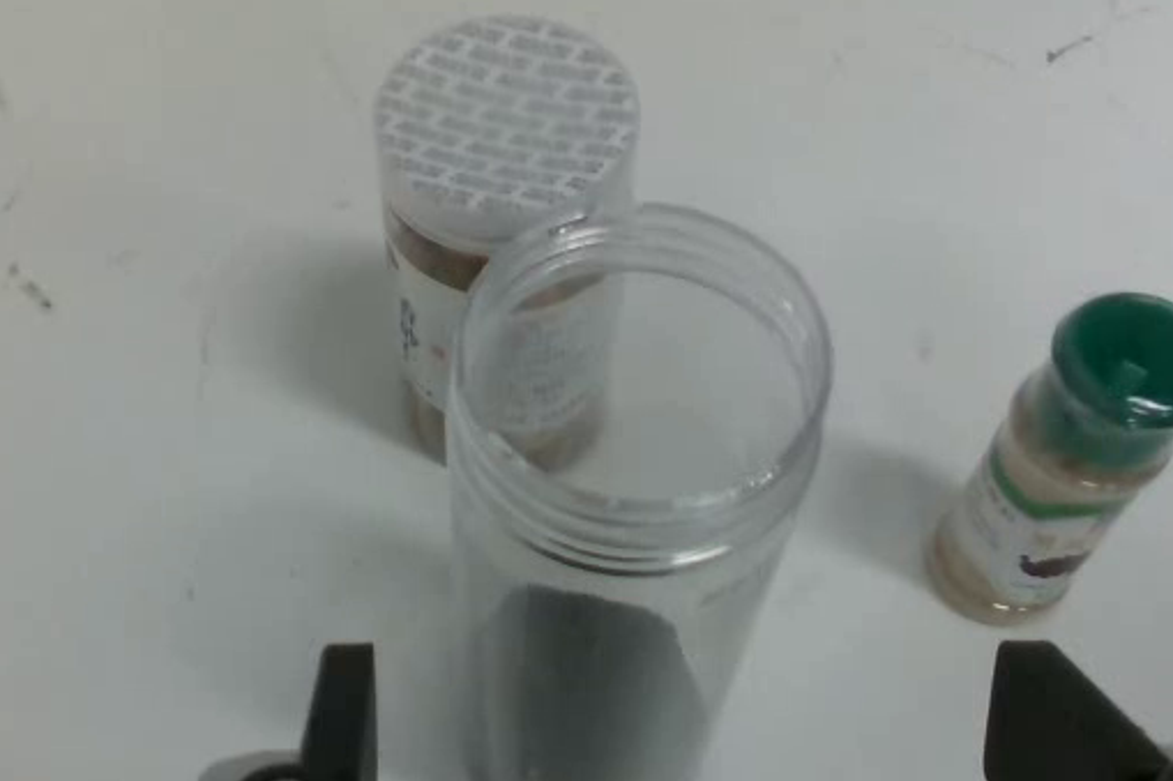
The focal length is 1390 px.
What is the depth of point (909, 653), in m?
0.389
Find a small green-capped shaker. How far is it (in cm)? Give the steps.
Pixel: (1070, 459)
Opposite edges: (1008, 415), (1137, 496)
Size in pixels = sqrt((1137 - 1008)^2 + (496 - 415)^2) = 152 px
Physical size: about 3.5 cm
Depth = focal length * physical size / size in pixels = 1390 * 3.5 / 152 = 32.0 cm
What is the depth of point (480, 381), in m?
0.234
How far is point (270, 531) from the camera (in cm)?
41.1
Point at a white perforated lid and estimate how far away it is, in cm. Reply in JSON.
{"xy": [498, 206], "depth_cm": 31.9}
